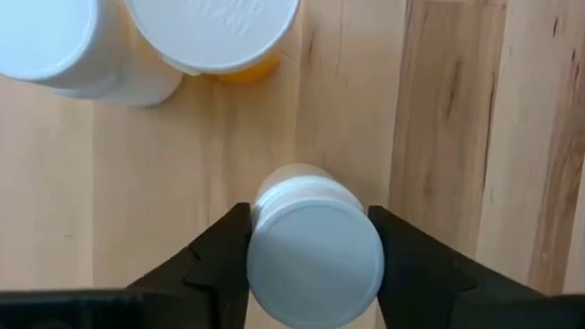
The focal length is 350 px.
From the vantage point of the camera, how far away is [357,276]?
0.291 ft

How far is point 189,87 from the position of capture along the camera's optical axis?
0.151 m

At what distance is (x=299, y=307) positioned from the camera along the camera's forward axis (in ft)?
0.293

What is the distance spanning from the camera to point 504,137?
157 mm

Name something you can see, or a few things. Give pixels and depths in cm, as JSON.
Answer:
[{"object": "white-capped pill bottle", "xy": [312, 257], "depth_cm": 8.8}]

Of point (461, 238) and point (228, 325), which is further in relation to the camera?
point (461, 238)

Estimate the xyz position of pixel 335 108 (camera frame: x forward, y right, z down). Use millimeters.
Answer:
(154, 19, -25)

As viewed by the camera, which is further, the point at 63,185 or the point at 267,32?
the point at 63,185

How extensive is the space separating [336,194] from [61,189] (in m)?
0.132

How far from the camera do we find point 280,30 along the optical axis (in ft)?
0.283

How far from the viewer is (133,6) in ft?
0.275

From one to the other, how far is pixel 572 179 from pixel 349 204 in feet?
0.443

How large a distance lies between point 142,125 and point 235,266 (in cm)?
10.1

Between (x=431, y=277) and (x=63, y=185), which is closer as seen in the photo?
(x=431, y=277)

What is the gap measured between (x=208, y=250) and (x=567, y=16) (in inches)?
7.06

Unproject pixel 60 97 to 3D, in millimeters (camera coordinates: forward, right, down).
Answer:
(149, -103, -30)

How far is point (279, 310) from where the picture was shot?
0.089 meters

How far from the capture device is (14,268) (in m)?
0.157
